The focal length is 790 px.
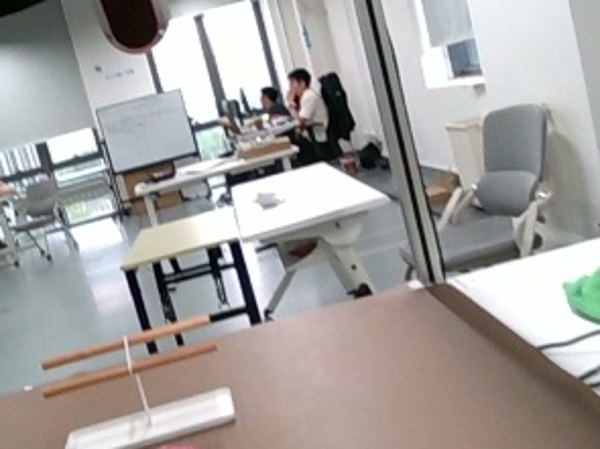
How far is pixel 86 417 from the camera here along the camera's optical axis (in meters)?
1.188

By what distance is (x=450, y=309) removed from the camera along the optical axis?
50.31 inches

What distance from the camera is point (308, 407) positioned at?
3.387 feet

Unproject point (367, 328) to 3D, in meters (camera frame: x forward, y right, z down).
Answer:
(1.291, 0.107, 0.169)

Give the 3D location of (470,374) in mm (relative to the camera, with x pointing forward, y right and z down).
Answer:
(1018, 217, 192)

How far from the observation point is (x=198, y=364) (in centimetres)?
130.3

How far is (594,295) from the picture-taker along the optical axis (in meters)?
1.162

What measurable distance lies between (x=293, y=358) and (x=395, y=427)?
1.100 feet

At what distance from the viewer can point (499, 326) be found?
1153 mm

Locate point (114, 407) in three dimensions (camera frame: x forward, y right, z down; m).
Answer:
(1.199, -0.287, 0.283)

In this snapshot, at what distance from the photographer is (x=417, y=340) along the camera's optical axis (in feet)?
3.860

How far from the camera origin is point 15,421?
1241 mm

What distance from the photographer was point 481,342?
111.1cm
